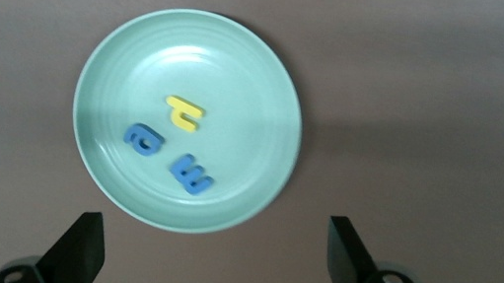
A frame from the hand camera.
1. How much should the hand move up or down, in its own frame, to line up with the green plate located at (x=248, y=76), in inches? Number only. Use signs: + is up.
2.3
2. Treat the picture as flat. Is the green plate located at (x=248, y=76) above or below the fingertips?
above
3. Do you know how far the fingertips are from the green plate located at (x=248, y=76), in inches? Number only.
7.4
